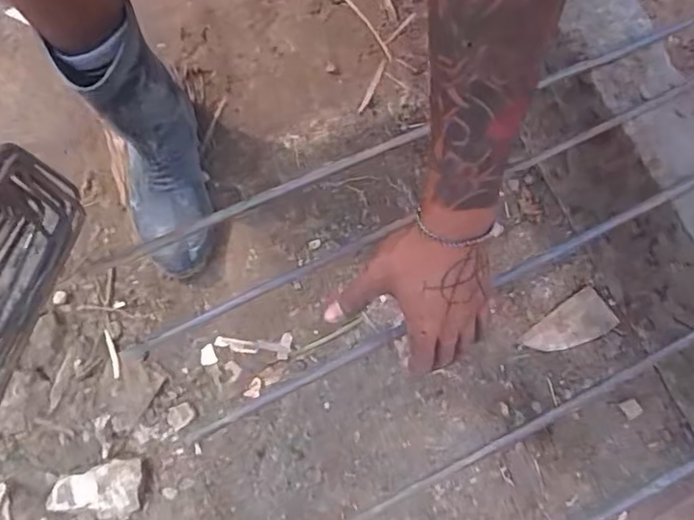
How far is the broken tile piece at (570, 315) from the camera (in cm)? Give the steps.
Edges: (523, 346), (597, 292)
True span ~ 11.7 cm
Apparent span = sqrt((597 - 523)**2 + (346 - 292)**2) = 92 px
Focal length ~ 560 px
Depth = focal length * true span / apparent span = 560 * 11.7 / 92 = 71.2 cm
